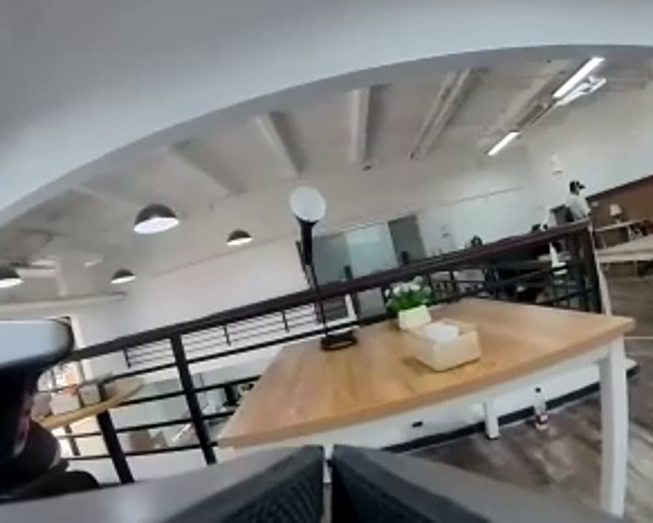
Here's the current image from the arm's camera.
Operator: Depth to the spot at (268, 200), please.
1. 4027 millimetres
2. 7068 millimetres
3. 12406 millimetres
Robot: 2
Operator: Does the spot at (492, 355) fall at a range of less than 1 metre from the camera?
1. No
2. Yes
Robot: 2
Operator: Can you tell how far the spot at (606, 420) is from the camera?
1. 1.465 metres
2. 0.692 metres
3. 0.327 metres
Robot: 2
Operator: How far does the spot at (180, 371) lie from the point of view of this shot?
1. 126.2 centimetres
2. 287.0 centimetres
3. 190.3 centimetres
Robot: 3
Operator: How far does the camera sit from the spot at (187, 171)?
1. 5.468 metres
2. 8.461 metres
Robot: 1
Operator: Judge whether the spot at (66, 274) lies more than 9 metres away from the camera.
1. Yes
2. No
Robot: 2
